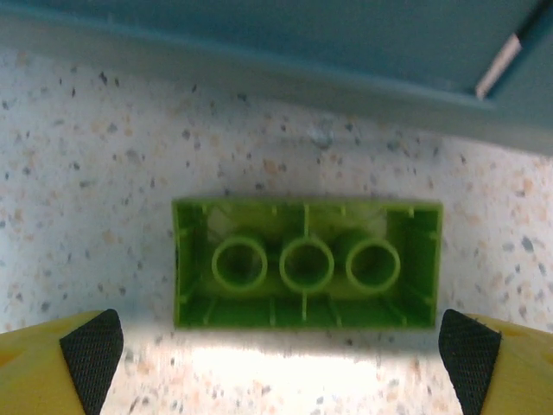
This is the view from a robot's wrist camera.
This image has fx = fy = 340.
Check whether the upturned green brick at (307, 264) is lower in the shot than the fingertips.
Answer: No.
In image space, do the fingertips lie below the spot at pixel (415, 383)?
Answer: No.
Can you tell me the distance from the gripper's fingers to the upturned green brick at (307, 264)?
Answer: Around 0.020 m, I'd say.
